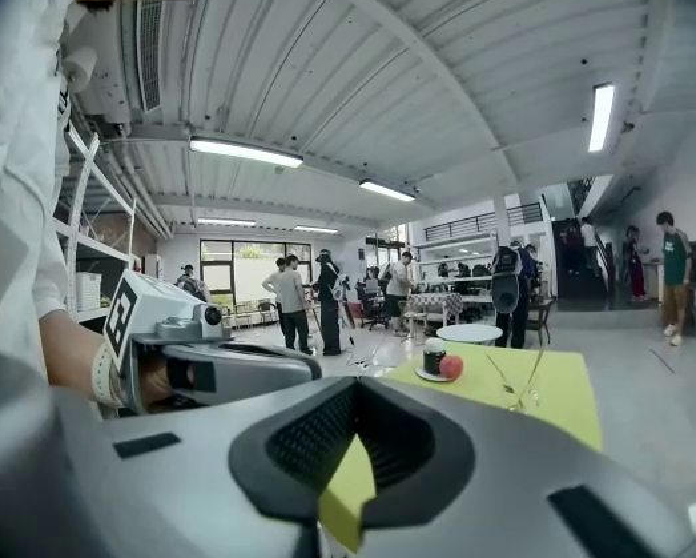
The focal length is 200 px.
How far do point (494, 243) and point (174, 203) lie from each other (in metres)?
5.12

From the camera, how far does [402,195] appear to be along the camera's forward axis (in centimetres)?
277.8

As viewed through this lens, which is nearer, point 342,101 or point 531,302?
point 342,101

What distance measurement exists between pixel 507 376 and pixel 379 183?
2517 mm

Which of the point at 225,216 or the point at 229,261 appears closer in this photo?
the point at 225,216

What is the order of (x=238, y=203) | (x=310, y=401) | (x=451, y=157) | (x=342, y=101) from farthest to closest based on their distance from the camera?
(x=238, y=203) → (x=451, y=157) → (x=342, y=101) → (x=310, y=401)

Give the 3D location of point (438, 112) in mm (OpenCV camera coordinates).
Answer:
(831, -1559, 1438)

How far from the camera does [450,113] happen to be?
1.43 meters

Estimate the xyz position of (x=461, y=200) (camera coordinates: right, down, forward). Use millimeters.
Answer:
(2164, -1513, 3366)

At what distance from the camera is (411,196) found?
2846 millimetres

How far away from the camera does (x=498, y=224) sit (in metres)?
2.80

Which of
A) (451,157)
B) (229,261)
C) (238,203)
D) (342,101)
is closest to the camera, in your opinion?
(342,101)

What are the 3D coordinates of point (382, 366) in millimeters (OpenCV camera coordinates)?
(390, 1008, 2163)

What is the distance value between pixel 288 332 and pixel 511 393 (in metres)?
2.65

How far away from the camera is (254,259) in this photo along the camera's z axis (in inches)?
179.46

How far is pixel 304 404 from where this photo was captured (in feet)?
0.25

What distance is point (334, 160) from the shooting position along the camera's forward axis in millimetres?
2303

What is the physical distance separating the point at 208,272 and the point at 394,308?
166.08 inches

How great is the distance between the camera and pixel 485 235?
9.653ft

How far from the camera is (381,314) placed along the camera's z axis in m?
3.98

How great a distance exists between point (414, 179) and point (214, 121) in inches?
104.67

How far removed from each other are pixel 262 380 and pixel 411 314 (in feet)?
11.24

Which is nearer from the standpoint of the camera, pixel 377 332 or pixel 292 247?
pixel 377 332
